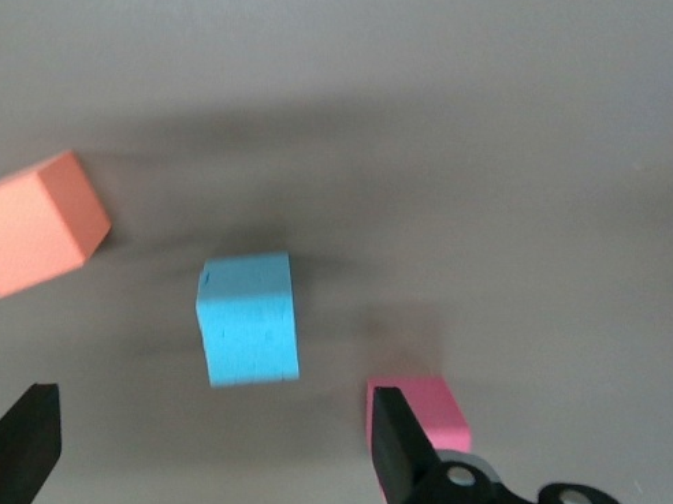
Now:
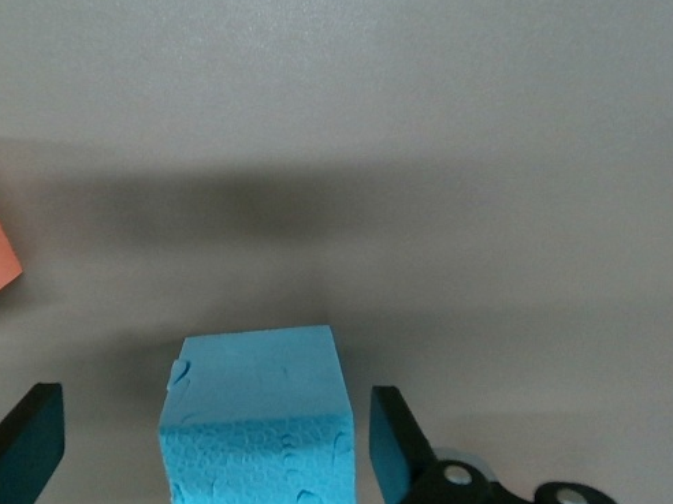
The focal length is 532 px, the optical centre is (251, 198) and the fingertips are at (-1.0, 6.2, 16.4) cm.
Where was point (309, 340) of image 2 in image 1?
[274, 261]
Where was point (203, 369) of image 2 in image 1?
[216, 277]
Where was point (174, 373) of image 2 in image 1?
[201, 280]
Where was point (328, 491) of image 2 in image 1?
[280, 334]
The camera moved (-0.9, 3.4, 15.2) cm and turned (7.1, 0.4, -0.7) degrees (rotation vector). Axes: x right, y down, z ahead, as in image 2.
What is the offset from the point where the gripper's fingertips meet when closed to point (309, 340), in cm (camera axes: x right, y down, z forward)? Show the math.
Same point in image 1: (274, 261)
Lens distortion: small
Corrected for the turn = (274, 261) rotated by (-7.1, -0.4, 0.7) degrees = (270, 329)
Disparity in x = 270 - 309 = -39 px
Pixels from centre = 270 - 251 = 19 px
Depth = (focal length · move right - pixels from centre · move ahead) / disparity = (532 · (-0.9) - 19 · 15.2) / (-39) = (-478.8 - 288.8) / (-39) = -767.6 / (-39) = 19.7 cm
Right of the camera = (x - centre x) · depth / focal length = (309 - 251) · 19.7 / 532 = 2.1 cm
Down from the camera = (y - centre y) · depth / focal length = (340 - 198) · 19.7 / 532 = 5.3 cm
From the fingertips = (right, down, depth) - fingertips = (2.1, 5.3, 19.7) - (-1.0, 6.2, 16.4) = (3.1, -0.9, 3.3) cm
Between the fingers? no
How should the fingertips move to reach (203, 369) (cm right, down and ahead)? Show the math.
Same point in image 1: (216, 277)
Lens distortion: small
Corrected for the turn = (216, 277) rotated by (-7.1, -0.4, 0.7) degrees = (210, 346)
Disparity in y = 346 - 369 = -23 px
Pixels from centre = 346 - 198 = 148 px
Depth = (focal length · move down - pixels from centre · move ahead) / disparity = (532 · 3.4 - 148 · 15.2) / (-23) = (1808.8 - 2249.6) / (-23) = -440.8 / (-23) = 19.2 cm
Right of the camera = (x - centre x) · depth / focal length = (203 - 251) · 19.2 / 532 = -1.7 cm
Down from the camera = (y - centre y) · depth / focal length = (369 - 198) · 19.2 / 532 = 6.2 cm
From the fingertips = (right, down, depth) - fingertips = (-1.7, 6.2, 19.2) - (-1.0, 6.2, 16.4) = (-0.7, 0.0, 2.8) cm
Between the fingers? no
